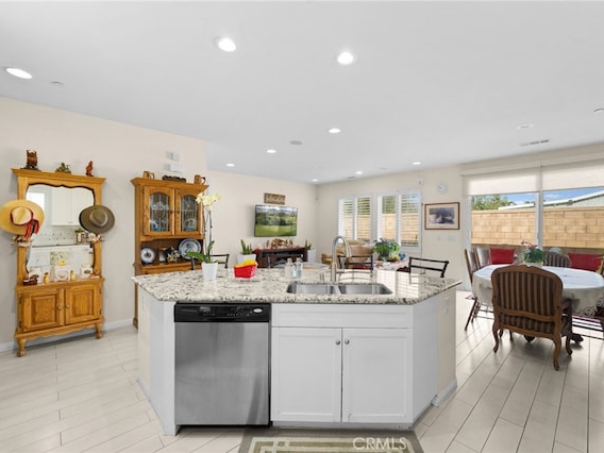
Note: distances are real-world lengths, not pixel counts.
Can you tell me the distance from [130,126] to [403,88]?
345 cm

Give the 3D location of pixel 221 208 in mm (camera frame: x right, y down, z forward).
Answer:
(-1958, -429, 7221)

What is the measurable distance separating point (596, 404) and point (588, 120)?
324 centimetres

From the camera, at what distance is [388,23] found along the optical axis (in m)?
1.88

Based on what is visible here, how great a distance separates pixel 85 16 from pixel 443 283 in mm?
3081

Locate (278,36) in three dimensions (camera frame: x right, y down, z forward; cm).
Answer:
(-16, -133, 204)

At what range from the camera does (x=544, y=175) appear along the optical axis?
4931mm

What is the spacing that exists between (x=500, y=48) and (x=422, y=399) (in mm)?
2565

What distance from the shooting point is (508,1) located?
1.65 meters

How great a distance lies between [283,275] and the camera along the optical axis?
2.59 metres

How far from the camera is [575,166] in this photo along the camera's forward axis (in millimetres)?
4605

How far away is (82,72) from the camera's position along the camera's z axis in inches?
103

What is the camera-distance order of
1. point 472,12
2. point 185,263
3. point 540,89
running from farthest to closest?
point 185,263, point 540,89, point 472,12

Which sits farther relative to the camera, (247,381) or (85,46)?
(85,46)

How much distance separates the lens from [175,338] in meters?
1.85

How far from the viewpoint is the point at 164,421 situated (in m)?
1.91

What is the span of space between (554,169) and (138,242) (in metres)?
6.64

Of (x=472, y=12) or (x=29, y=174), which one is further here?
(x=29, y=174)

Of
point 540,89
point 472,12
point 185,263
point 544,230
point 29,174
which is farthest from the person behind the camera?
point 544,230

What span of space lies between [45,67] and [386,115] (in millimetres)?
3299

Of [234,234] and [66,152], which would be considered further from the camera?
[234,234]

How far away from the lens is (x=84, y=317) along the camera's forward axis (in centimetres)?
340

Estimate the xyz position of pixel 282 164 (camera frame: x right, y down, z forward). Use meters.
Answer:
(-0.41, -1.33, 6.22)
